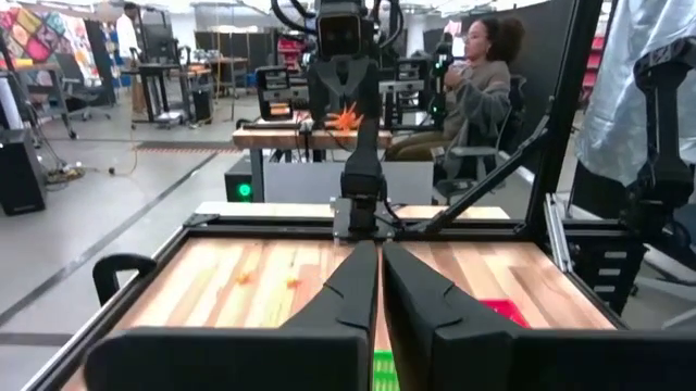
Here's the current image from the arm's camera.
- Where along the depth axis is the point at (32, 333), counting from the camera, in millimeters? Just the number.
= 1633
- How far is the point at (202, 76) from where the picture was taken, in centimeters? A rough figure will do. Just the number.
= 548
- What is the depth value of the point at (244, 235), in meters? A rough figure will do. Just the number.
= 0.74
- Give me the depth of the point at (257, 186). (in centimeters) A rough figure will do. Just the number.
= 184
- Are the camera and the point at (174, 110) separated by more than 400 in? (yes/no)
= no
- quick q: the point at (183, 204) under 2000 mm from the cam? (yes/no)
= no
